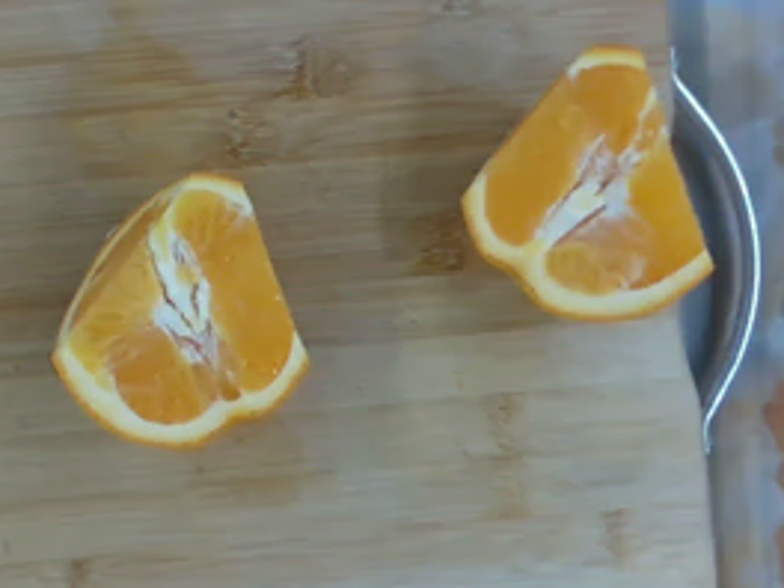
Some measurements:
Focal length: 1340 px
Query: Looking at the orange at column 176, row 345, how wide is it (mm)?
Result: 69 mm
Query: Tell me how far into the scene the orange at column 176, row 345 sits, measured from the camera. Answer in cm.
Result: 39.1 cm
